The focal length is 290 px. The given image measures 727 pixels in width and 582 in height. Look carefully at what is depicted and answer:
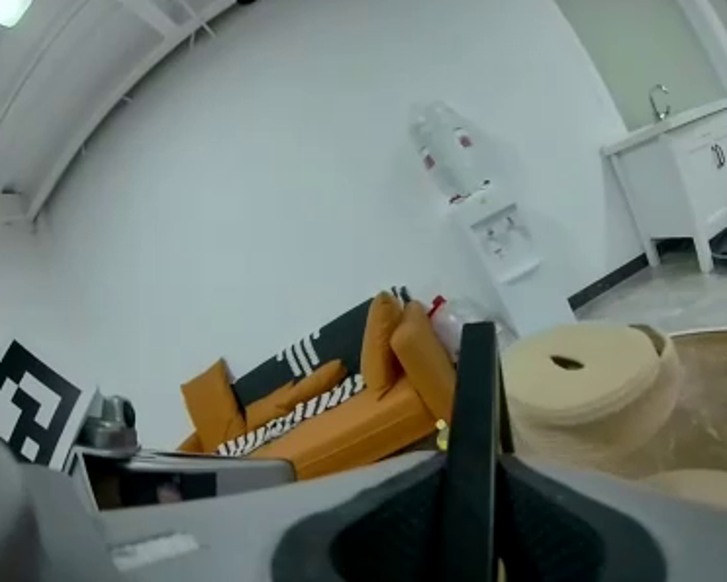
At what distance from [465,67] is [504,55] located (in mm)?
255

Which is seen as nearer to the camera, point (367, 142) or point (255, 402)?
point (367, 142)

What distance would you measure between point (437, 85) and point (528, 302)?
1290mm

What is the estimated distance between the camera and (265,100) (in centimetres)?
166.3

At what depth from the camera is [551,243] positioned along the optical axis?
142.2 centimetres

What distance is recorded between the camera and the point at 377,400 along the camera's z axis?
3.468 feet

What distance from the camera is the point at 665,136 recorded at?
2.635 feet

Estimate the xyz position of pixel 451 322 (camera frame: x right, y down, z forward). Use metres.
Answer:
(0.408, 0.148, 1.351)

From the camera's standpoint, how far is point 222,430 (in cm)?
177.4

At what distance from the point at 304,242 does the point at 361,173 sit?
48.5 centimetres

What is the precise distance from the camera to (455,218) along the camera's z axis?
131.6 cm

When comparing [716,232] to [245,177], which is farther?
[245,177]

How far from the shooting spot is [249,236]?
1784mm

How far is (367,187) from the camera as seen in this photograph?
1603 millimetres

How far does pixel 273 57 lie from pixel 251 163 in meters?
0.67

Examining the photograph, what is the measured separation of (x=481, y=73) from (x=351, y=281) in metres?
1.39

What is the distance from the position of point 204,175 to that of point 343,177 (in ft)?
2.92

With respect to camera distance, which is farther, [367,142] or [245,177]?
[245,177]

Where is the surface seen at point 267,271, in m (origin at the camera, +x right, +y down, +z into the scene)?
(-0.557, -0.113, 1.790)

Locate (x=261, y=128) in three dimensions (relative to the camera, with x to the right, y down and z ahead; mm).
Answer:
(-634, -924, 1687)

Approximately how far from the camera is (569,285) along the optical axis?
4.683ft
